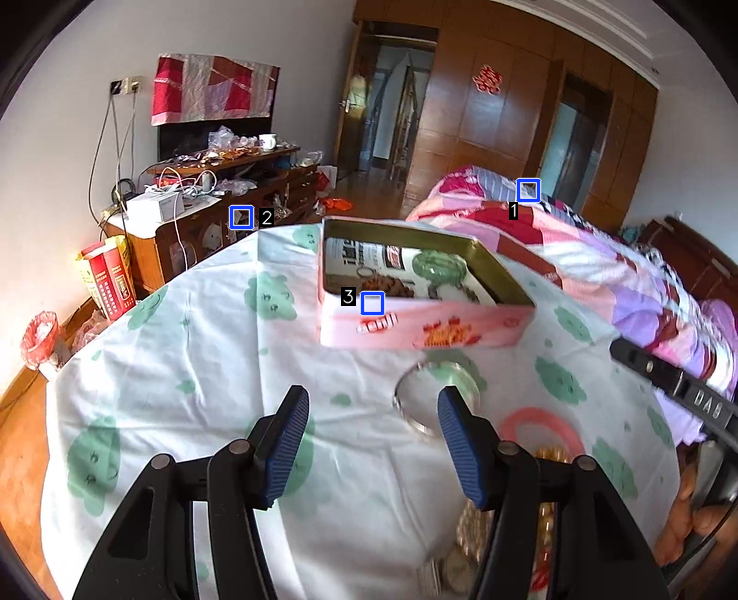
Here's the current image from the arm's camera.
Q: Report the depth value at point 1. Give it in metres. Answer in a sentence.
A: The camera is separated from point 1 by 1.51 m.
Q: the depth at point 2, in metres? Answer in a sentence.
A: The range from the camera to point 2 is 1.33 m.
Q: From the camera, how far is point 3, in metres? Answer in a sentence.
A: The z-distance from the camera to point 3 is 0.20 m.
